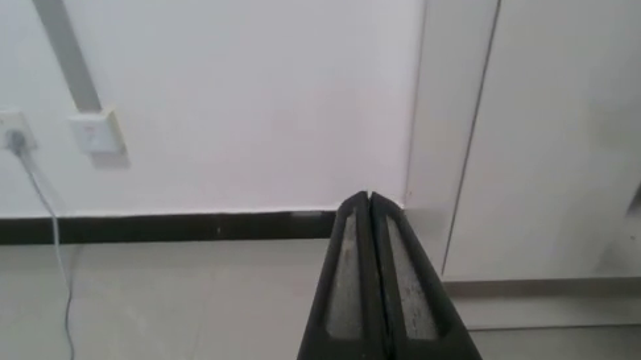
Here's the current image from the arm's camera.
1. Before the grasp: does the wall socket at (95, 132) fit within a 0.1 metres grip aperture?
yes
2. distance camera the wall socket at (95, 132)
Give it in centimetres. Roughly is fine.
65
